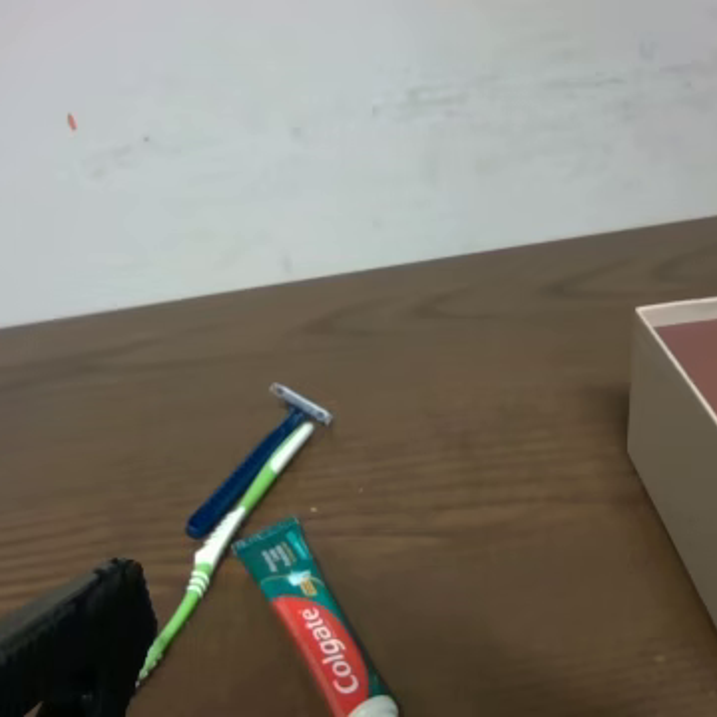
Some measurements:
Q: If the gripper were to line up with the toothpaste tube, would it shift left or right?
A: left
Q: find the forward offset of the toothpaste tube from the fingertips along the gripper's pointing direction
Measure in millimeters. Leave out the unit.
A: 169
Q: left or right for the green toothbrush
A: left
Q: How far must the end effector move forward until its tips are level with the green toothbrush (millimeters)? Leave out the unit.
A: 176
